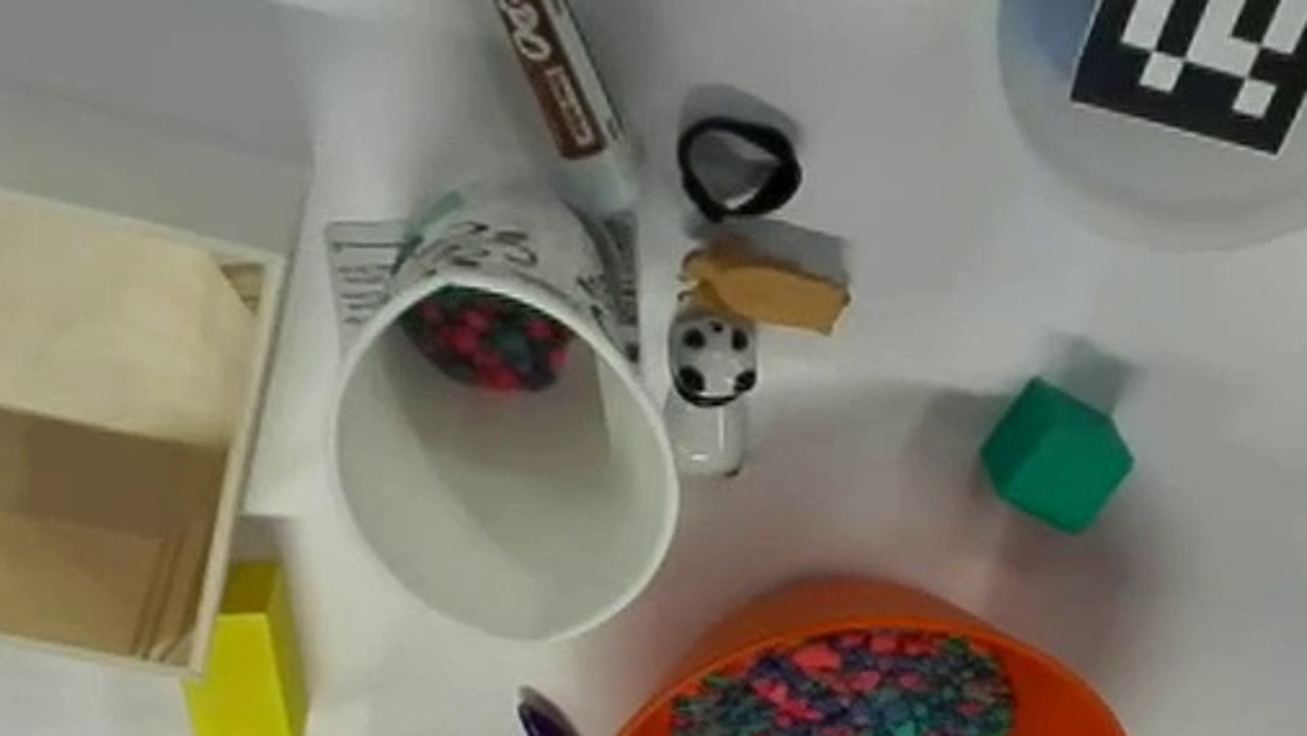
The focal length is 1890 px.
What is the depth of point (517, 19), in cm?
48.1
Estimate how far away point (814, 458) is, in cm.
58.3
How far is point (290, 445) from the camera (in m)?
0.563
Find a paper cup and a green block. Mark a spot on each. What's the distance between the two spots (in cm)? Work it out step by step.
Paper cup: at (504, 486), depth ≈ 50.9 cm
Green block: at (1055, 460), depth ≈ 55.7 cm
Gap in the image plane ≈ 15.5 cm
Depth gap = 55.7 − 50.9 = 4.8 cm
Distance = √(gap in the image plane² + depth gap²) = √(15.5² + 4.8²) = 16.2 cm
